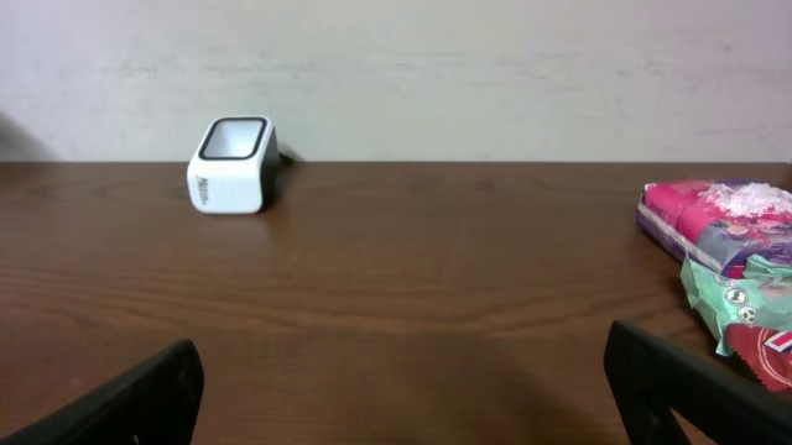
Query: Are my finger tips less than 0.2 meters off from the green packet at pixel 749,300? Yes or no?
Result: No
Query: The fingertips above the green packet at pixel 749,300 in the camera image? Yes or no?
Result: No
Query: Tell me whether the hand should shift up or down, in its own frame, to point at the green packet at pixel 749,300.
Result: Down
